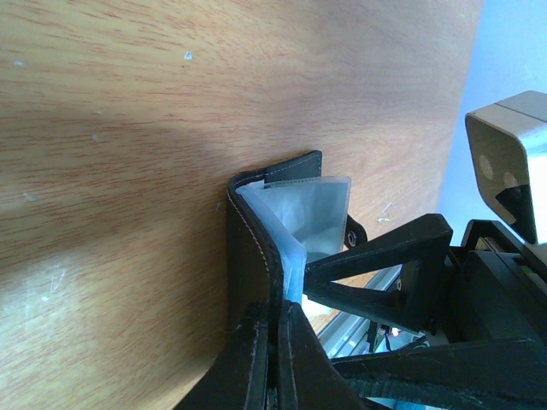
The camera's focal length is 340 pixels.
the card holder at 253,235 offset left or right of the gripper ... left: 0.007 metres
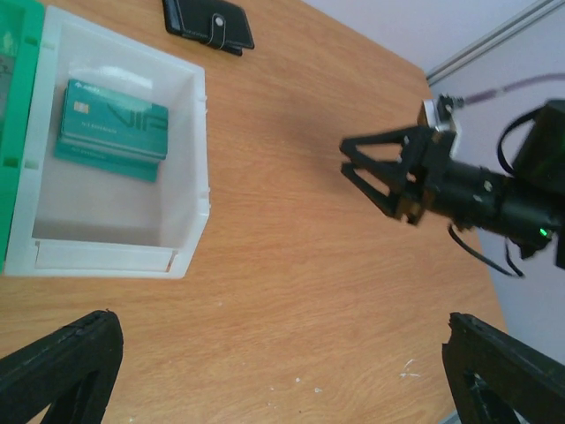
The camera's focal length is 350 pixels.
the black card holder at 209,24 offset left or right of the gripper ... left: 0.092 metres
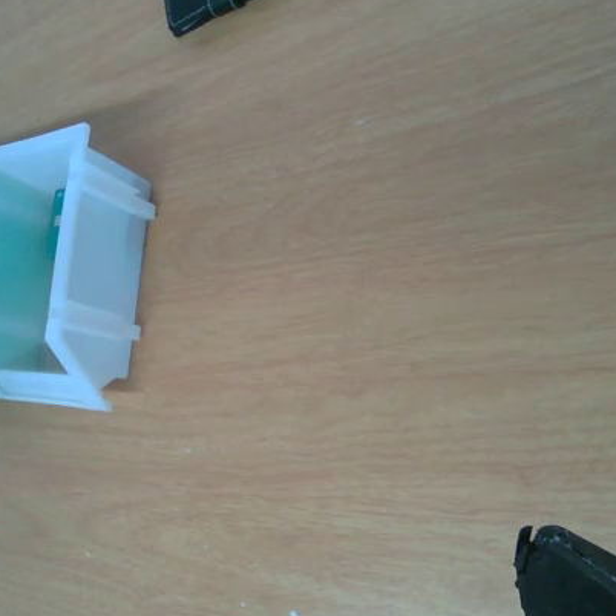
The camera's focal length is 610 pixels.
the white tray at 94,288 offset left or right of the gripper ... left: 0.095 metres
